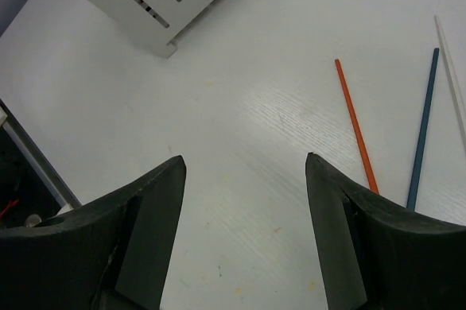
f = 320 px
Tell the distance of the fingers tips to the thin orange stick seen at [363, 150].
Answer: 165 millimetres
